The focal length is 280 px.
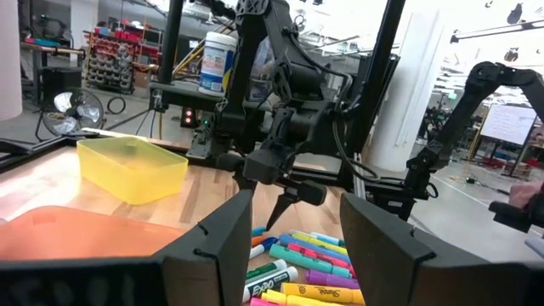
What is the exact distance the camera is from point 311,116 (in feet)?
1.30

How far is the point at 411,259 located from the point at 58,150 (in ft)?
2.51

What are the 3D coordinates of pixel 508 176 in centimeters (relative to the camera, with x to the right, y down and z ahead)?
(388.5, 34.5, 451.2)

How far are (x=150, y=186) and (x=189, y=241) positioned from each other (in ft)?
1.50

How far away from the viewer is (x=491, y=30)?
14.123 ft

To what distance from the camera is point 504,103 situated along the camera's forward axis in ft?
14.15

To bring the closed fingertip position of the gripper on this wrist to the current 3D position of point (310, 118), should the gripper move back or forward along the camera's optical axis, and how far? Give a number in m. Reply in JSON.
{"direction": "forward", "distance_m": 0.285}

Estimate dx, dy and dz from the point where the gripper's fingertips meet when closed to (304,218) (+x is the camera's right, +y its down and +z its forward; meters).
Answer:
(0.051, 0.109, 0.447)

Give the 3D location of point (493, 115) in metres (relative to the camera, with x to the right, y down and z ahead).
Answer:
(3.532, -0.652, 4.390)

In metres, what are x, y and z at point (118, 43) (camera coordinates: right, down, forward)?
(-2.455, -1.762, 4.298)

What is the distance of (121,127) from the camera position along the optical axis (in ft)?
10.77

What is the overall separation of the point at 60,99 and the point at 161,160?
9.654 ft

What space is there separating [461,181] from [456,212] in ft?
5.27

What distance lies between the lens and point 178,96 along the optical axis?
3.290ft

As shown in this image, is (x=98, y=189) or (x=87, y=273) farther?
(x=98, y=189)

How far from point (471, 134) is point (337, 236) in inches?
210.13

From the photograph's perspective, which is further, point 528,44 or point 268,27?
point 528,44

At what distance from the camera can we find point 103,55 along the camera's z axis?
14.093 feet

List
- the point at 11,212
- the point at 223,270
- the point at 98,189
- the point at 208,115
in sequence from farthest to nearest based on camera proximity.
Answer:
the point at 208,115
the point at 98,189
the point at 11,212
the point at 223,270

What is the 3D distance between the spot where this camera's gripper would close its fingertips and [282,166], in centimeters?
29.5

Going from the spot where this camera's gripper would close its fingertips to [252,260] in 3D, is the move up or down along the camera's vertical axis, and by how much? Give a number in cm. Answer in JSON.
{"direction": "down", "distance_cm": 13.3}

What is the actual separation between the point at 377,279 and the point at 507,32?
5.84 m

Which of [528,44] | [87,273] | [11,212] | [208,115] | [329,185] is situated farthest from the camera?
[528,44]

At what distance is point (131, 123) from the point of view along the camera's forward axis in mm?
3490

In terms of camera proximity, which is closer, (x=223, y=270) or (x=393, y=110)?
(x=223, y=270)

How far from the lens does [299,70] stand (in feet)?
1.43

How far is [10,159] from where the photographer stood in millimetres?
499
